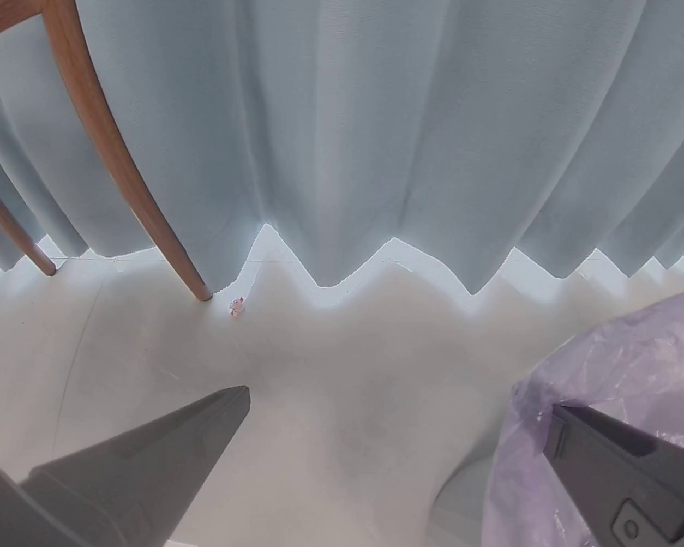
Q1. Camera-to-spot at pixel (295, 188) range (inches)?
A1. about 11.5 inches

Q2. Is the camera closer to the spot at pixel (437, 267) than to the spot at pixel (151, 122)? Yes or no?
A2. no

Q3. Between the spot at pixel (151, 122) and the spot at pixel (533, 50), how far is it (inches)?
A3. about 12.6 inches

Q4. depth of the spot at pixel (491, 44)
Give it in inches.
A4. about 7.0 inches

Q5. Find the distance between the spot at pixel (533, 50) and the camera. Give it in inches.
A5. about 6.1 inches

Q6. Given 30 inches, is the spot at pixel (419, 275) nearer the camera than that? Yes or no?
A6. yes

